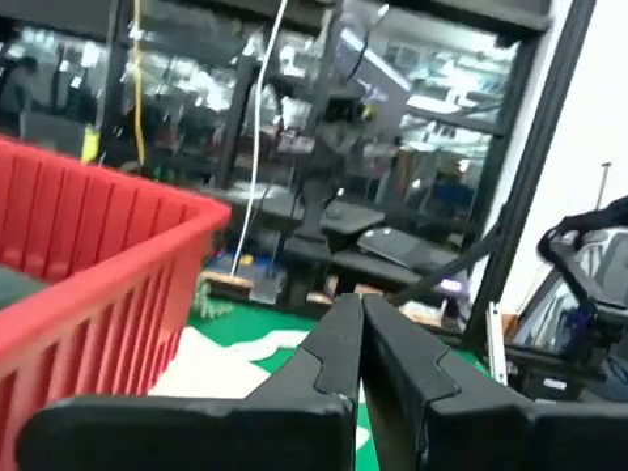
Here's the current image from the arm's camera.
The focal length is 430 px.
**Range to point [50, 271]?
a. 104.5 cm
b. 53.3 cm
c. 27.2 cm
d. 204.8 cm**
b

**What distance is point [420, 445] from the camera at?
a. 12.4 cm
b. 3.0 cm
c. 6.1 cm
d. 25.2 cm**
c

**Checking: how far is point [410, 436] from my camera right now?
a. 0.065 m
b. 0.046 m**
a

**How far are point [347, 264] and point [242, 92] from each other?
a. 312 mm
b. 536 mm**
b

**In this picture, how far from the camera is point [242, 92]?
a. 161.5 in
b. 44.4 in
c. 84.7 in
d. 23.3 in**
b

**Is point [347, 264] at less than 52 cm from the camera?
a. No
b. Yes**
a

